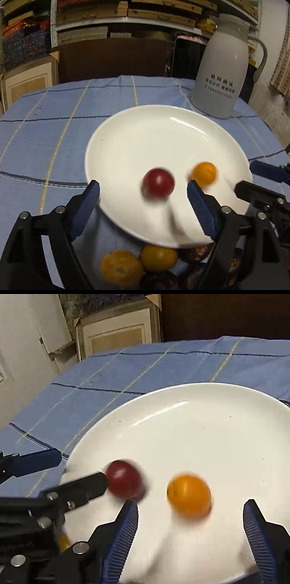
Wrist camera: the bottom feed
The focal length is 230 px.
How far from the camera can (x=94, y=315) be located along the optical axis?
124.1cm

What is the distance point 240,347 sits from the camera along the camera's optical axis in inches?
16.77

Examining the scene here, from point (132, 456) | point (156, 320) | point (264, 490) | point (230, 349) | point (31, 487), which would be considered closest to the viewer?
point (264, 490)

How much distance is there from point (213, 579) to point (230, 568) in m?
0.019

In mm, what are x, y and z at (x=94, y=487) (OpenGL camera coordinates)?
(-36, -33, -153)

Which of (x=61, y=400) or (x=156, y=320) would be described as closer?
(x=61, y=400)

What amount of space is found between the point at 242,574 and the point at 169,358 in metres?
0.451

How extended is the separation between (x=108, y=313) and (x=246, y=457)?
1275 millimetres

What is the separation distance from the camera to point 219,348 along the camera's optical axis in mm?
449

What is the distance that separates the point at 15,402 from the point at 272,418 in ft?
4.581

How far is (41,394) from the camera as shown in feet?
1.862

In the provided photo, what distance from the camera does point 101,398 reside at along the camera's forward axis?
0.429m

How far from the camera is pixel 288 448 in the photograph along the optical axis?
189 millimetres

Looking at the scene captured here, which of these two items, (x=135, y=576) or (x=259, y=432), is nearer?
(x=135, y=576)

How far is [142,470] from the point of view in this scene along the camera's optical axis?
0.245 meters

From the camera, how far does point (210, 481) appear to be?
0.207 meters

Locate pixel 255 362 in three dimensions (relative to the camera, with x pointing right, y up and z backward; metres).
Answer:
(0.197, 0.144, -0.363)

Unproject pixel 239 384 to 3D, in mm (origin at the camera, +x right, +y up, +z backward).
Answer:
(145, 88, -327)

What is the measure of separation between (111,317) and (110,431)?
113.8cm

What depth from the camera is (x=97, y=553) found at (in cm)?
7.6

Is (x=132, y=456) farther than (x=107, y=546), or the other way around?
(x=132, y=456)

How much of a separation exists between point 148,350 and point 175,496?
0.474 m

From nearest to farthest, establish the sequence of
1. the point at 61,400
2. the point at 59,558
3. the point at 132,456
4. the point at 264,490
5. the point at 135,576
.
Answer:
the point at 59,558, the point at 135,576, the point at 264,490, the point at 132,456, the point at 61,400
